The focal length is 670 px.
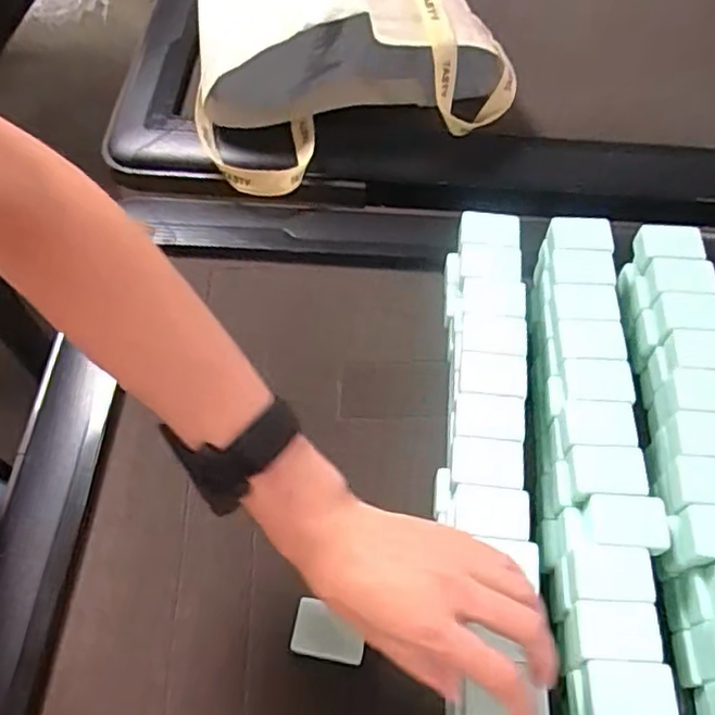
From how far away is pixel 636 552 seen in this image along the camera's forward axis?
17.21 inches

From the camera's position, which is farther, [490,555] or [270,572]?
[270,572]

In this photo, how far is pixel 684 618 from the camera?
460 millimetres

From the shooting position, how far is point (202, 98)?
0.697 meters

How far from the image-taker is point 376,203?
0.688m

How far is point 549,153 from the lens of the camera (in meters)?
0.703

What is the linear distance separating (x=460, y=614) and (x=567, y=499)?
0.608ft

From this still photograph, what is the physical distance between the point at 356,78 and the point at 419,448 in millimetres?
414

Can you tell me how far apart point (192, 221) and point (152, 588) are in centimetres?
34.4

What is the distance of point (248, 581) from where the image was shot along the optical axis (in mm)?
488

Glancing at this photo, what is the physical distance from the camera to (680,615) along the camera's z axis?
18.25 inches

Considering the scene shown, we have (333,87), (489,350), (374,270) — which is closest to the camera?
(489,350)

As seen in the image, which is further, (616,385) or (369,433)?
(369,433)

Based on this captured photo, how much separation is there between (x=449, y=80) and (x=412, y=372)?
0.278 metres

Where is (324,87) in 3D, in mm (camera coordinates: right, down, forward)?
(-35, -291, 732)

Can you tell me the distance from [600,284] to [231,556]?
1.180 ft

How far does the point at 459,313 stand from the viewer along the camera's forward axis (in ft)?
1.801

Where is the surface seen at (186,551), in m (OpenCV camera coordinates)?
(-0.128, 0.147, 0.499)

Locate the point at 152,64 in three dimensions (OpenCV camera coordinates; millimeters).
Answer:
(-247, -353, 820)

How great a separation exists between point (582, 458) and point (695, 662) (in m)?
0.154

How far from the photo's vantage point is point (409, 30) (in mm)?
604

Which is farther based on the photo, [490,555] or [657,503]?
[657,503]

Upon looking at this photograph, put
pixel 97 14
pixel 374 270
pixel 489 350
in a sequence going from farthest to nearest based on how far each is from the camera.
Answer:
pixel 97 14 → pixel 374 270 → pixel 489 350
